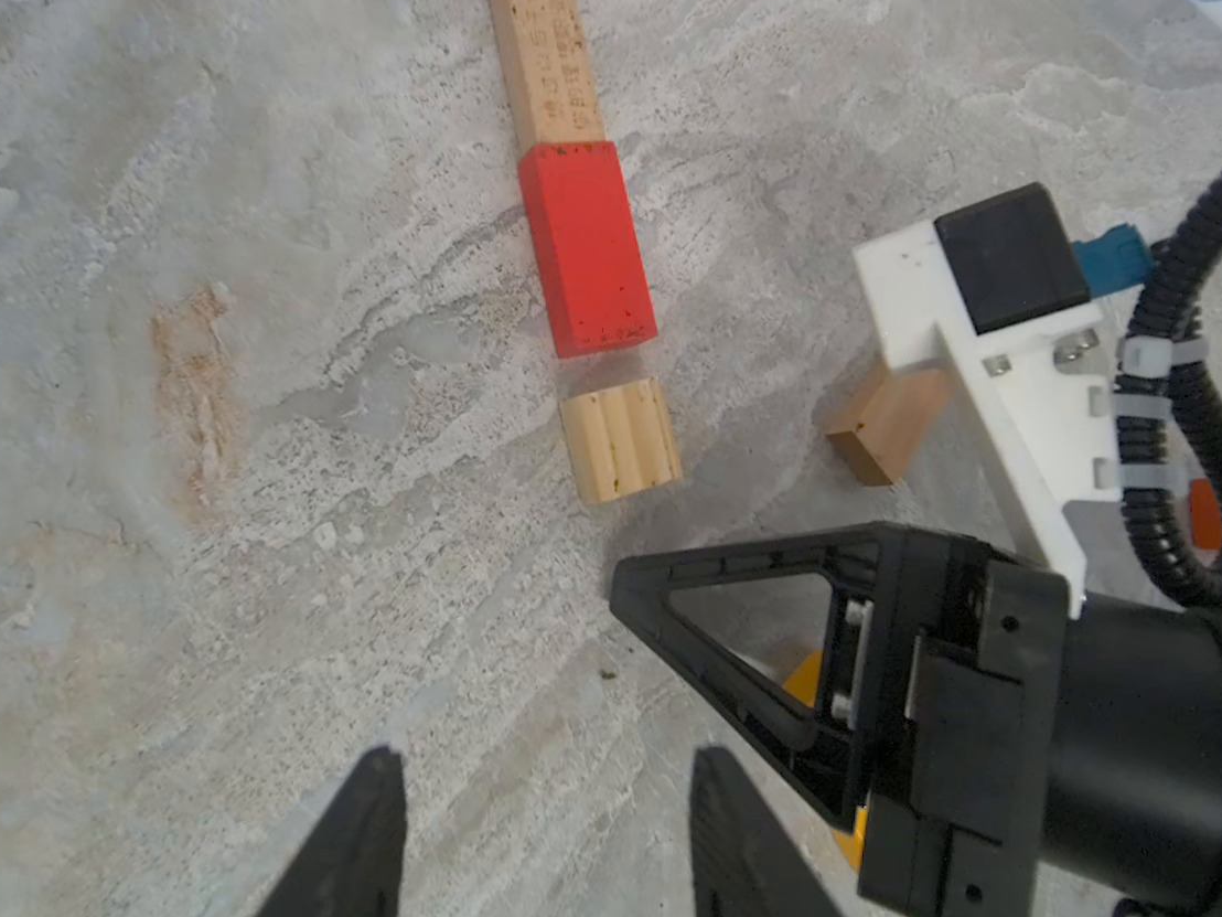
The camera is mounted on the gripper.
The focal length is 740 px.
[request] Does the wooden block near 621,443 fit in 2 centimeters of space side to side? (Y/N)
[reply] N
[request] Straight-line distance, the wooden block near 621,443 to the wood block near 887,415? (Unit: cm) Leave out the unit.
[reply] 10.6
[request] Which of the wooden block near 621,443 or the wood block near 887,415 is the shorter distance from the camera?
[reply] wooden block
